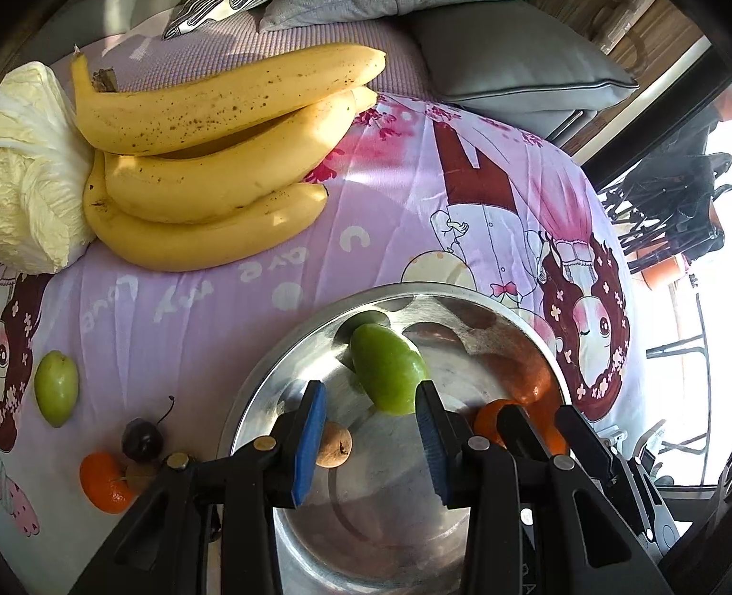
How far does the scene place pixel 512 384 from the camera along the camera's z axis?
186 millimetres

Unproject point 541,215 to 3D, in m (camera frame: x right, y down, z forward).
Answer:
(0.180, -0.087, 0.254)

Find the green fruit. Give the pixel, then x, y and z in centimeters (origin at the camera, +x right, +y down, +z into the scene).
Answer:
(388, 375), at (1.1, 4.0, 14.3)

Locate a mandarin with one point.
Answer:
(106,482)

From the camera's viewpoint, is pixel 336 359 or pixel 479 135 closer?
pixel 336 359

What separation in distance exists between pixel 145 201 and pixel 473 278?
0.719 ft

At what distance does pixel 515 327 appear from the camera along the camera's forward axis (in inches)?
6.74

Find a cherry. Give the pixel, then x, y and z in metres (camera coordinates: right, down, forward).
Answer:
[142, 440], at (-0.126, 0.077, 0.113)

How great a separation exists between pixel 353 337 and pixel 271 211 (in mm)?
92

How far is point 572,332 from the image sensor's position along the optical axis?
21.2 centimetres

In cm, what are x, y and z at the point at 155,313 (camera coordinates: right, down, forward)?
(-13.5, 0.8, 15.2)

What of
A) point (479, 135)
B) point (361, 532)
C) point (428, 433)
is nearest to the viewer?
point (428, 433)

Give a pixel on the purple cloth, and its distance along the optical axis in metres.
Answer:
(418, 187), 0.226 metres

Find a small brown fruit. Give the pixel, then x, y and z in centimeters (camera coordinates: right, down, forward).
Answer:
[334, 445], at (-1.6, 7.6, 13.6)

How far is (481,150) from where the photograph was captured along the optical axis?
0.265m

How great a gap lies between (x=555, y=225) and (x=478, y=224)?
10.8cm

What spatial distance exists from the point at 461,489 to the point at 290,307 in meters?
0.139

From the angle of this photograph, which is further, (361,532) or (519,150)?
(519,150)

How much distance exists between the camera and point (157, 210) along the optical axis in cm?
12.3

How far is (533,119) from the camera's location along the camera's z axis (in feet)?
1.039

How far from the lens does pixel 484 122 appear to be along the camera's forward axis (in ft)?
0.954

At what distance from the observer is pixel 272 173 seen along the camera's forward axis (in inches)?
5.60
